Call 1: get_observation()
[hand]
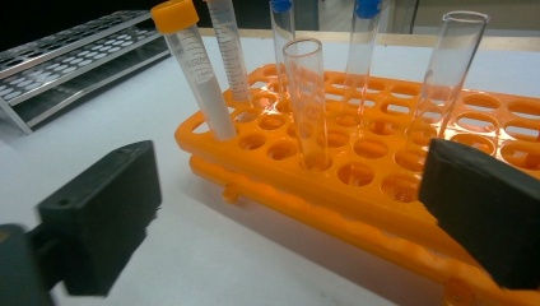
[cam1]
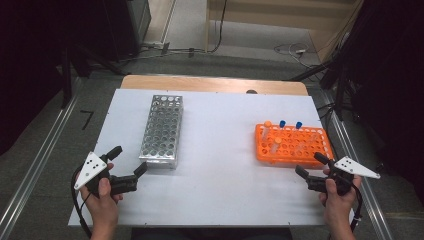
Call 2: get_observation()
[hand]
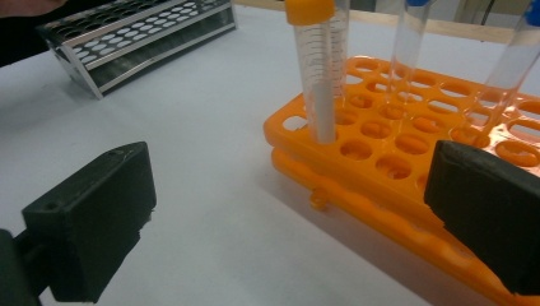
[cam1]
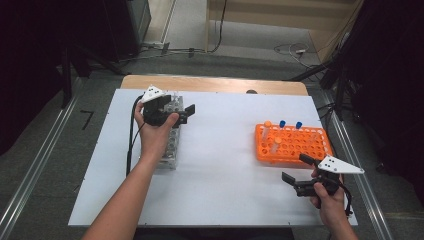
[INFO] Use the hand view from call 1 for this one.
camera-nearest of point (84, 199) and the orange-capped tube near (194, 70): point (84, 199)
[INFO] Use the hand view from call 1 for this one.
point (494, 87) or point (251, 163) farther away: point (494, 87)
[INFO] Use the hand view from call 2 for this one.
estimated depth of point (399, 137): 16.2 centimeters
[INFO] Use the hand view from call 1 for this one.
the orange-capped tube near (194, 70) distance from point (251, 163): 6.0 centimeters
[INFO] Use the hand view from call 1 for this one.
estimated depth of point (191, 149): 19.2 centimeters
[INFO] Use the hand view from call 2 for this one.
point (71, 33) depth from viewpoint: 31.9 centimeters
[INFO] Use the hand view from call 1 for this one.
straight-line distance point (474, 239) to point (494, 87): 26.1 centimeters
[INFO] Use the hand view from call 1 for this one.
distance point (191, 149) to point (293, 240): 9.1 centimeters
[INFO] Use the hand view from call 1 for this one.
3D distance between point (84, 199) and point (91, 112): 36.0 centimeters
